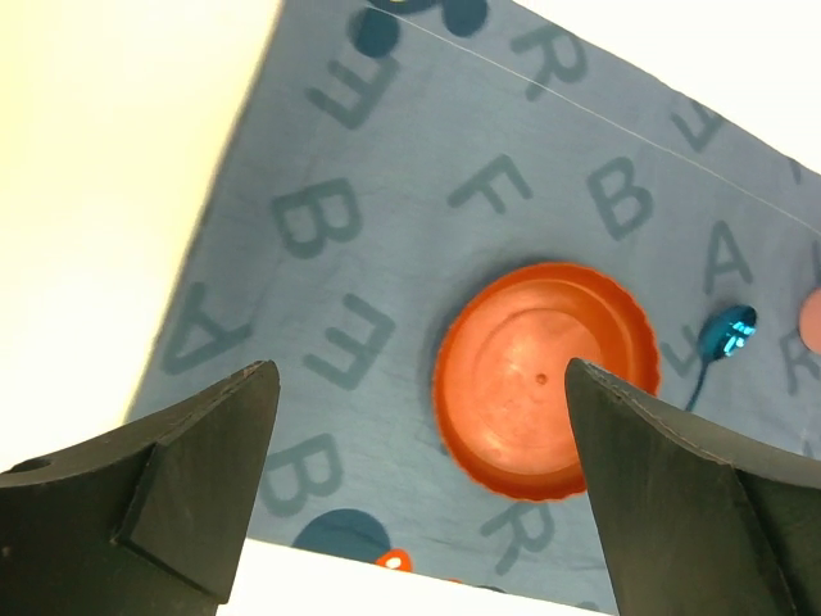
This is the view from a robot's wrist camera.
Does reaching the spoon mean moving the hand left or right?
Right

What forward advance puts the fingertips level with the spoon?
Approx. 6.4 inches

